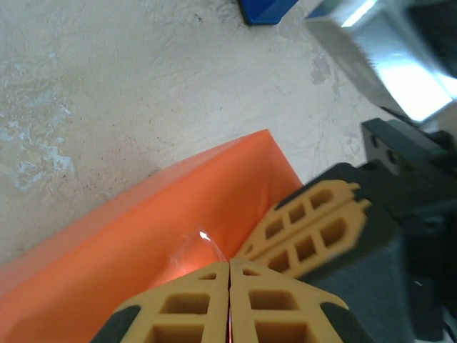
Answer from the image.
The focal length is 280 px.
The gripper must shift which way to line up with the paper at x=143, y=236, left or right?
Left.

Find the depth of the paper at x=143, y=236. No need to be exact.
4 inches.

